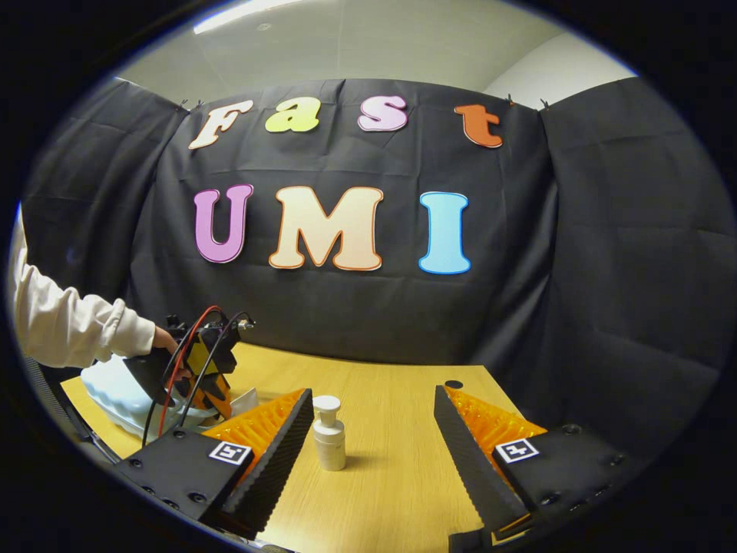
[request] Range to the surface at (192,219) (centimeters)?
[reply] 78.3
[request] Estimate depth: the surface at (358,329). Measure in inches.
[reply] 31.2
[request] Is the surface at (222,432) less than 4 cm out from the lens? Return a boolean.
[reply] False
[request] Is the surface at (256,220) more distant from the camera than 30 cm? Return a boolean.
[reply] True
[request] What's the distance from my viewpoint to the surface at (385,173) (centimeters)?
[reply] 81.0
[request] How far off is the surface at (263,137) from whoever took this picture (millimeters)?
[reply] 810
